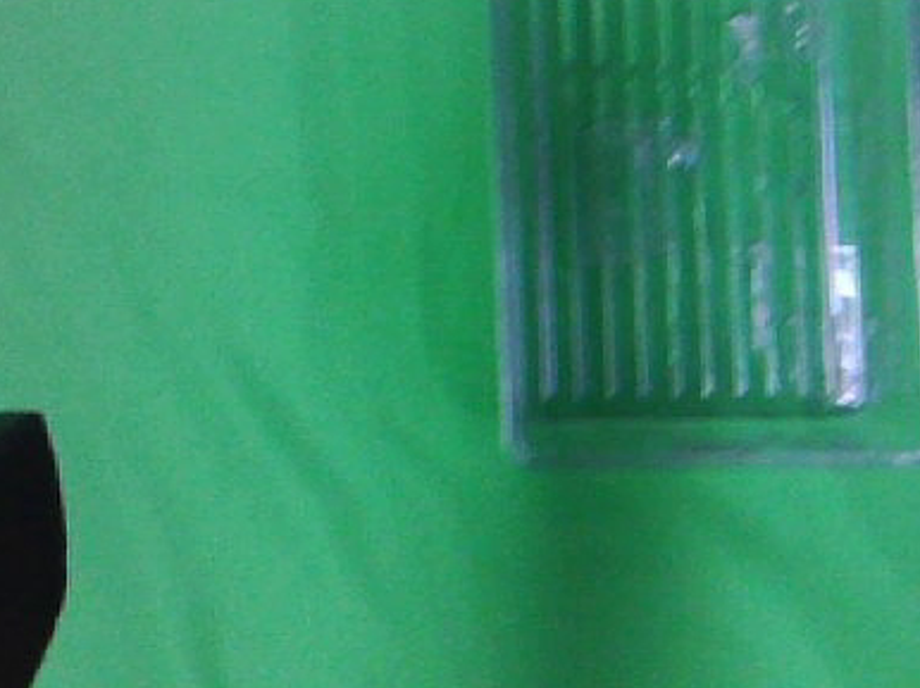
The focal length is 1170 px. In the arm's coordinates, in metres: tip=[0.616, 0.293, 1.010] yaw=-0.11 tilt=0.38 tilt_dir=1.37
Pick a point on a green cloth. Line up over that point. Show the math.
Green cloth: at (125, 110)
Going straight down, the gripper lands at: (465, 284)
Gap right in the image ≈ -0.115 m
Gap up in the image ≈ 0.057 m
Image right, in the arm's axes = (cos(yaw), sin(yaw)) = (cos(-0.11), sin(-0.11)) = (0.994, -0.110)
Image up, in the arm's axes = (-sin(yaw), cos(yaw)) = (0.110, 0.994)
Move = gap right · image right + gap up · image up = -0.115 · (0.994, -0.110) + 0.057 · (0.110, 0.994) = (-0.108, 0.069) m
Goal = tip + move = (0.616, 0.293) + (-0.108, 0.069) = (0.508, 0.362) m
Length of the move = √((-0.108)² + 0.069²) = 0.128 m
Already lined up (within 0.02 m)? 0.128 ≥ 0.02, so no
